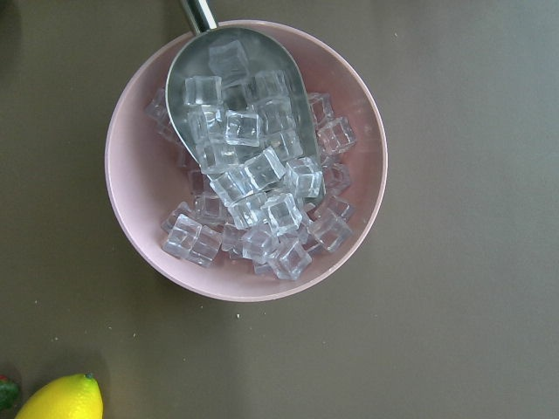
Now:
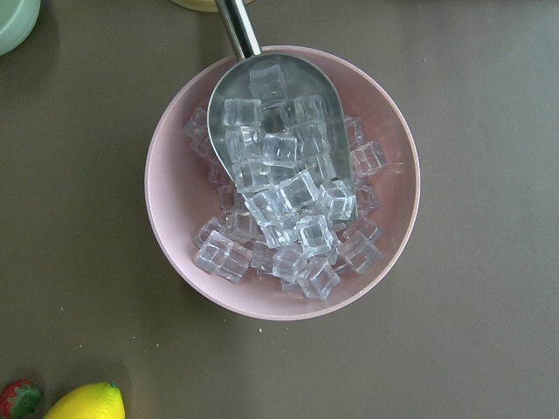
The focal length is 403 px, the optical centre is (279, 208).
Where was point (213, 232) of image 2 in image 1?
[181, 216]
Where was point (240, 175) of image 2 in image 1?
[204, 155]
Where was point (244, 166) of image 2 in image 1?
[208, 146]
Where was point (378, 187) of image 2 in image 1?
[350, 164]
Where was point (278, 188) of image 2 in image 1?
[242, 167]
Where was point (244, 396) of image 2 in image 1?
[225, 382]
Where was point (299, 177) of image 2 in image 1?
[262, 154]
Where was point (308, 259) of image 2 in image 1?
[279, 240]
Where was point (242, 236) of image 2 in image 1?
[212, 220]
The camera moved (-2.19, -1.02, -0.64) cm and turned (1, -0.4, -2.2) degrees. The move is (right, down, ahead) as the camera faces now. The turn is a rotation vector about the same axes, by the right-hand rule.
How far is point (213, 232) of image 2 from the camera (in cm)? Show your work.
In image 1: (181, 216)
Lens distortion: small
With the camera's turn undone = (181, 216) rotated by (-1, 0.4, 2.2) degrees = (184, 219)
Disparity in x = 184 - 213 = -29 px
Pixels from centre = 184 - 279 = -95 px
Depth = (focal length · move right - pixels from centre · move ahead) / disparity = (403 · (-2.19) - (-95) · (-0.64)) / (-29) = (-882.57 - 60.8) / (-29) = -943.37 / (-29) = 32.5 cm
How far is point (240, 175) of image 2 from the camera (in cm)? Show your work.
In image 1: (204, 155)
Lens distortion: small
With the camera's turn undone = (204, 155) rotated by (-1, 0.4, 2.2) degrees = (209, 159)
Disparity in x = 209 - 240 = -31 px
Pixels from centre = 209 - 279 = -70 px
Depth = (focal length · move right - pixels from centre · move ahead) / disparity = (403 · (-2.19) - (-70) · (-0.64)) / (-31) = (-882.57 - 44.8) / (-31) = -927.37 / (-31) = 29.9 cm
